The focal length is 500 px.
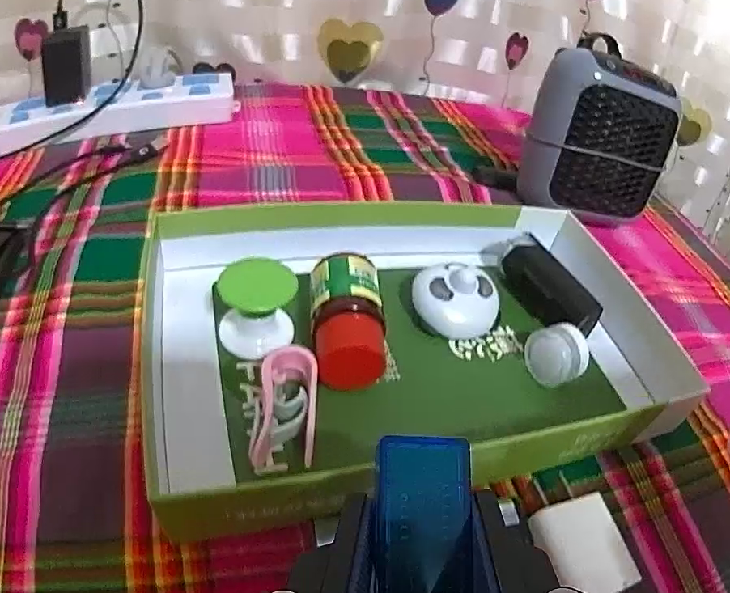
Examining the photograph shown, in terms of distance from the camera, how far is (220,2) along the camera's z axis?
41.6 centimetres

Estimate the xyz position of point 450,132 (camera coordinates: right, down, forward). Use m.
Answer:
(0.079, -0.161, 0.461)

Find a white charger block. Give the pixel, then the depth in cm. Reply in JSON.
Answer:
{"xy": [579, 548], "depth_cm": 14.3}

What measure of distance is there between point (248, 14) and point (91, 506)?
1.497ft

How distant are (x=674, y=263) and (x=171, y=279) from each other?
37.0 cm

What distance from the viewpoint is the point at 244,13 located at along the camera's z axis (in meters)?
0.43

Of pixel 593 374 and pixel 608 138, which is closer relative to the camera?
pixel 593 374

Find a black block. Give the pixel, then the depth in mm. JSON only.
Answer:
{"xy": [550, 285], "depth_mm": 245}

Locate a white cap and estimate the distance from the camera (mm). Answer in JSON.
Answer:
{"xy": [556, 354], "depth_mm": 212}

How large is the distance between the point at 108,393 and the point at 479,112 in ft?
1.59

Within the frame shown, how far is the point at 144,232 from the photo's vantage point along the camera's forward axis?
0.27 metres

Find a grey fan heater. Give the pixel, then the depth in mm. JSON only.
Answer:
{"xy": [603, 136], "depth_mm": 306}

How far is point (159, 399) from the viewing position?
0.588 ft

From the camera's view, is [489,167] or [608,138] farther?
[489,167]

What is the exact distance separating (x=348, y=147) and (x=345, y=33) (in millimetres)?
176

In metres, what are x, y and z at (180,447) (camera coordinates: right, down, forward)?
(-0.069, 0.053, 0.170)

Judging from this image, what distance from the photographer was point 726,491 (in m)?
0.19

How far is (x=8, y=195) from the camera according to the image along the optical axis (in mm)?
286

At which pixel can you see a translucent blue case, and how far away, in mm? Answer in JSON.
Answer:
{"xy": [422, 556], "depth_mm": 95}

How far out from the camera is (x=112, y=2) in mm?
380

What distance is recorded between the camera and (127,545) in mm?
139

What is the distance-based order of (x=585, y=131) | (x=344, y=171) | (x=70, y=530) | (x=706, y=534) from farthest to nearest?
1. (x=344, y=171)
2. (x=585, y=131)
3. (x=706, y=534)
4. (x=70, y=530)

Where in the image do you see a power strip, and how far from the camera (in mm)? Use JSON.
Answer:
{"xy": [107, 120], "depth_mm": 360}
